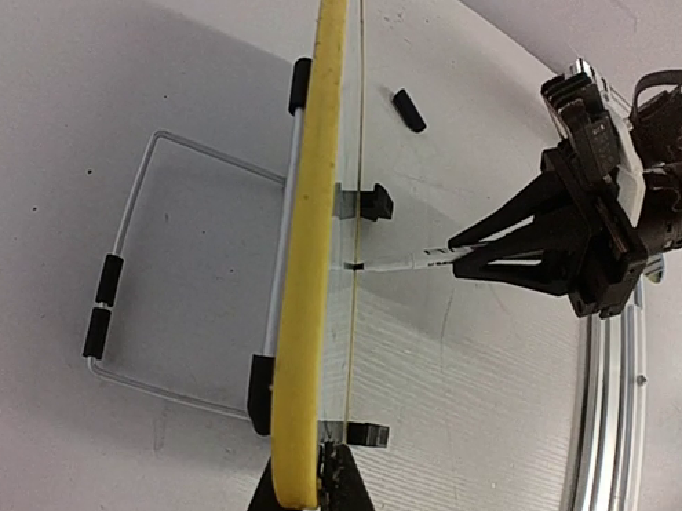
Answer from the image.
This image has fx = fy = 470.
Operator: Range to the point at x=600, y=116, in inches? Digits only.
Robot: 7.4
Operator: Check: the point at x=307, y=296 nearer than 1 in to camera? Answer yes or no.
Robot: No.
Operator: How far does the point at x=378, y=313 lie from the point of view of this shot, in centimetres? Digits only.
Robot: 31.4
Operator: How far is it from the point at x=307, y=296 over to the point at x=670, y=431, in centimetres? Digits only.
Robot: 54.6
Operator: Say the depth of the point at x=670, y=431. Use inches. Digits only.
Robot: 16.2
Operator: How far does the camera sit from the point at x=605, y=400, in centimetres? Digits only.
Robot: 37.3
